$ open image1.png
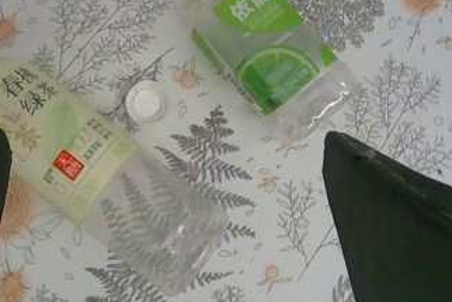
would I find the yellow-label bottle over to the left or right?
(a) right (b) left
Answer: (b)
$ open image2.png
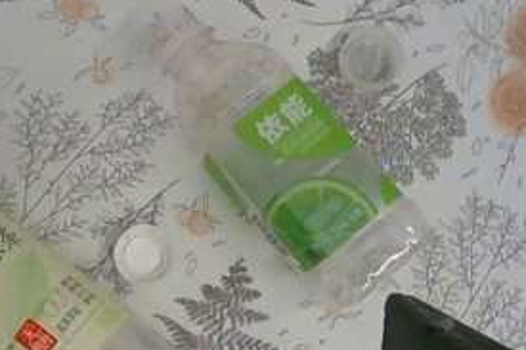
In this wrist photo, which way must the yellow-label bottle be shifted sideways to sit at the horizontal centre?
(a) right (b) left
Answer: (a)
